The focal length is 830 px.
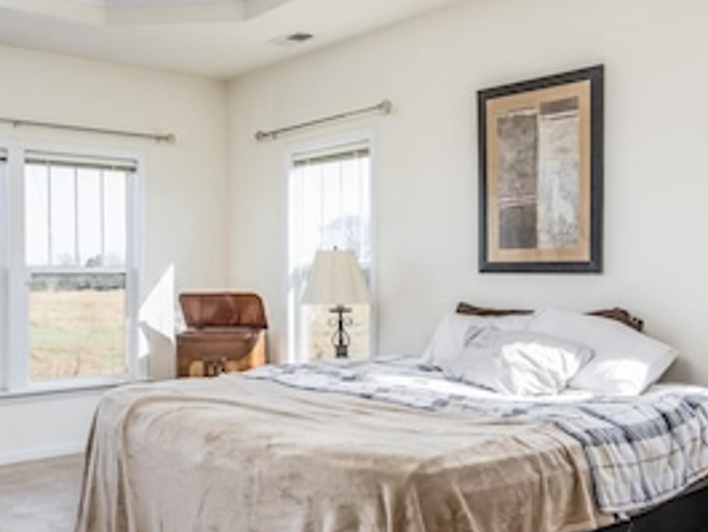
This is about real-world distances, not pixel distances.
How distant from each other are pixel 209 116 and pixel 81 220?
1.30m

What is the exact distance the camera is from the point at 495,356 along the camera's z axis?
3.54 m

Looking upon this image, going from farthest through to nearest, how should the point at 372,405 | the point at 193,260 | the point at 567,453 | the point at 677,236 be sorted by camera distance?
the point at 193,260, the point at 677,236, the point at 372,405, the point at 567,453

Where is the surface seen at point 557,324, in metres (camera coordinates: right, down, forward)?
(0.92, 0.27, 3.84)

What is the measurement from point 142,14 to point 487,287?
2.57 meters

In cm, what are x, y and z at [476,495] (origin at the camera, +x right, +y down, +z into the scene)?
(33, 63, 229)

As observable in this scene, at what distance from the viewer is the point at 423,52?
15.9 feet

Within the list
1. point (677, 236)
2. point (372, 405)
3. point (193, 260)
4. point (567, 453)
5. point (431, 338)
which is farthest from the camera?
point (193, 260)

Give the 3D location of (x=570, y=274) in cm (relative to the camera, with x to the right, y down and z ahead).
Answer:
(105, 4, 412)

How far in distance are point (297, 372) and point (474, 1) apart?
7.36 feet

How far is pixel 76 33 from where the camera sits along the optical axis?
5.04m

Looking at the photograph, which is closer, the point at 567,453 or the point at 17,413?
the point at 567,453

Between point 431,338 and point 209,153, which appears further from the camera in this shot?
point 209,153

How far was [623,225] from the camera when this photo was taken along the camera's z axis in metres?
3.92

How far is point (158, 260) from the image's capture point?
5.98 meters

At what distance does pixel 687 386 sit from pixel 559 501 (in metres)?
1.31

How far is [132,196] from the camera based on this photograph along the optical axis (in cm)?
591

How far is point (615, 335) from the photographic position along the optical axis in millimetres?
3645

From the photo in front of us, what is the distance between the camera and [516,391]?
3387 millimetres

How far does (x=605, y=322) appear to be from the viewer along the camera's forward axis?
12.3 feet

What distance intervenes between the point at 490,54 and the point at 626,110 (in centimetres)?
89

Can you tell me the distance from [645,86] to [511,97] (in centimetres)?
71
